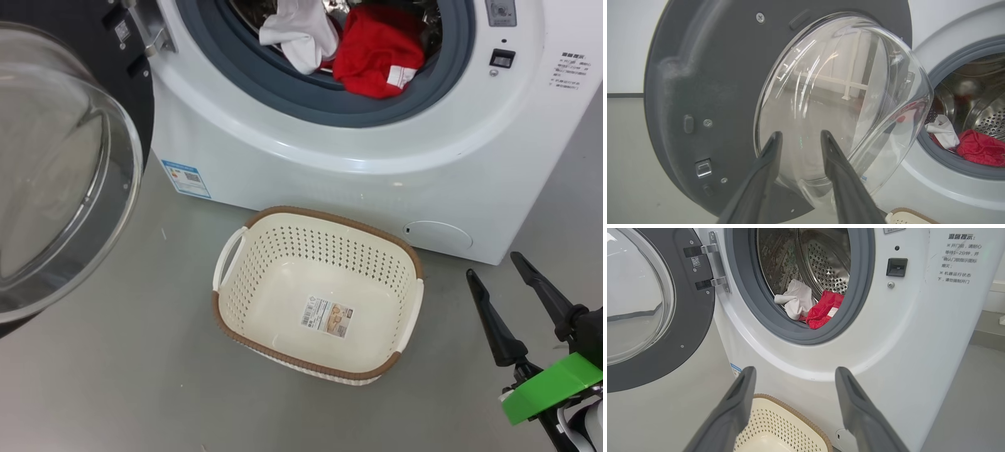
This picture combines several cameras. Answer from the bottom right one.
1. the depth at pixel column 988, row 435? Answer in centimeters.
Roughly 55.5 cm.
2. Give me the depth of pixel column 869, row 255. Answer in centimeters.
That's 28.4 cm.
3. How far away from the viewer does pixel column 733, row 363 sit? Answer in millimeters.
The camera is 673 mm from pixel column 733, row 363.
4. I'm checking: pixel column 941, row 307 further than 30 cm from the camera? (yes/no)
no
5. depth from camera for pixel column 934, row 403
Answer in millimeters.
Depth: 294 mm.
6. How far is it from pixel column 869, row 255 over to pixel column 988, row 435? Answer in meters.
Looks like 0.630 m.
